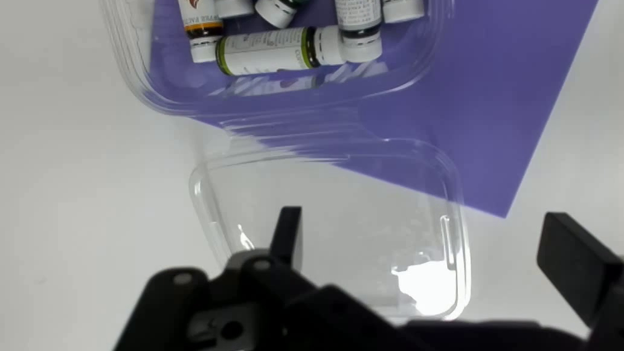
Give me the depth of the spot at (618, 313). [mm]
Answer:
Approximately 88 mm
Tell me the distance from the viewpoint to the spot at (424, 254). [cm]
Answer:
Approximately 29.3 cm
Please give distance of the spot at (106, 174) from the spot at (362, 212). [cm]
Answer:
Approximately 21.7 cm
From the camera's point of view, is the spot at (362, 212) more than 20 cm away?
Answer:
Yes
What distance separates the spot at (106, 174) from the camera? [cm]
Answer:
Approximately 37.5 cm
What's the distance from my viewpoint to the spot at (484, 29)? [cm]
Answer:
Approximately 24.0 cm
